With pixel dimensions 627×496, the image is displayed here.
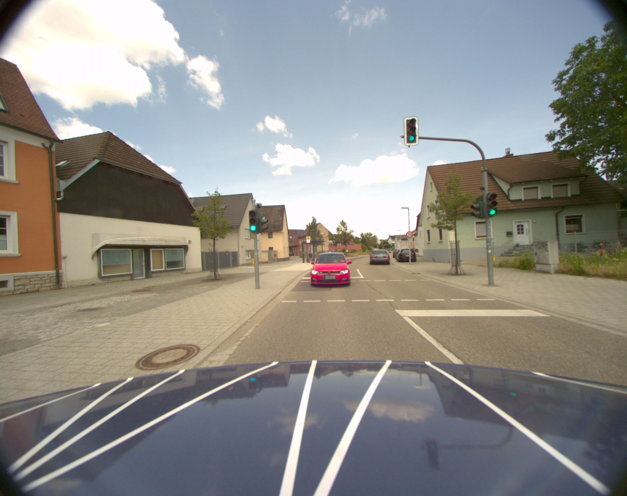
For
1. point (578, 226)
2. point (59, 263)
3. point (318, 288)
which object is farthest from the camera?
point (578, 226)

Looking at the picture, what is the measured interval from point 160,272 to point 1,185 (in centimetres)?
810

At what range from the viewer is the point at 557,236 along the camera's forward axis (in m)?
17.3

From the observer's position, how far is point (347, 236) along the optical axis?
4634 cm

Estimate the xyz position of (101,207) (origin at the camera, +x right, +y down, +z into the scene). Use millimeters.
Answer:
(-12601, -2529, 13012)

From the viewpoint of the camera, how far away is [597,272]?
8687 millimetres

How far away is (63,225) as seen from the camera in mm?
11501

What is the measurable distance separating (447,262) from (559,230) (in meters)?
8.43

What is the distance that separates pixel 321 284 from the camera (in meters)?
10.2

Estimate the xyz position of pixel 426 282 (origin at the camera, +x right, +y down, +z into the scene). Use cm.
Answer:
(521, 147, 1026)

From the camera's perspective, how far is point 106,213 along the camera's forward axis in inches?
521

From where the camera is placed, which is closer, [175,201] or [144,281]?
[144,281]

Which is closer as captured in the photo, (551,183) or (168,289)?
(168,289)

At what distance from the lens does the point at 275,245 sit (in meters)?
38.2

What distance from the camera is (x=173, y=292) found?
9471 mm

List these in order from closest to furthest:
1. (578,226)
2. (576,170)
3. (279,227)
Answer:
(576,170), (578,226), (279,227)

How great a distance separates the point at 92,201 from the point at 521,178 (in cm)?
3007

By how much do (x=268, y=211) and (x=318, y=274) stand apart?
33.2 meters

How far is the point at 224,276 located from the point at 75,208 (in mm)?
8527

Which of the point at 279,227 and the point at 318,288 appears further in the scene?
the point at 279,227

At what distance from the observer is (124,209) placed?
46.3ft

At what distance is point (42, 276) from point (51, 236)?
1.99 m

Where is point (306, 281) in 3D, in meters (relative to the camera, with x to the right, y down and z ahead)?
(-0.42, 1.63, 11.50)
